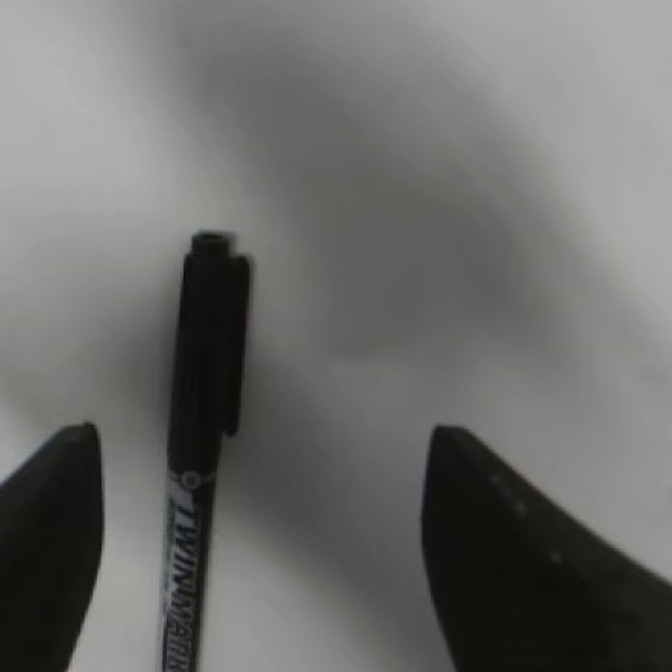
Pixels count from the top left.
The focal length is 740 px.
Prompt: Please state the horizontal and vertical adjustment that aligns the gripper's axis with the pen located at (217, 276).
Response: 0.8 cm to the left, 2.6 cm up

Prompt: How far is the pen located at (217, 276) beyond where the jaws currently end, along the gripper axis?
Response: 3.3 cm

